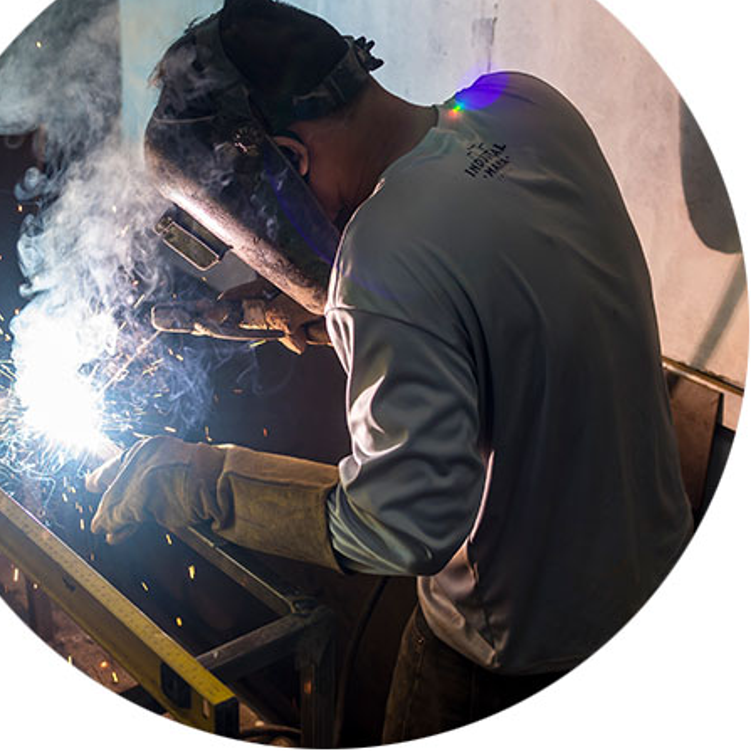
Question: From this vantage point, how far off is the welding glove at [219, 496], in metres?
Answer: 1.63

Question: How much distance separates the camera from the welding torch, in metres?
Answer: 1.85

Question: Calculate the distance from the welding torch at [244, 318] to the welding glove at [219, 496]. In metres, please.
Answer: 0.29

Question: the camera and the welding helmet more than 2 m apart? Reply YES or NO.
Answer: NO

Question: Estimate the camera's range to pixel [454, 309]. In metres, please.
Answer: 1.44

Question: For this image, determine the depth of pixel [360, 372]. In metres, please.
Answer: 1.45

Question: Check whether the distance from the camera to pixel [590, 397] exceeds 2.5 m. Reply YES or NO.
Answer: NO

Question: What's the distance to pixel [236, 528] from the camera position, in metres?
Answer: 1.63

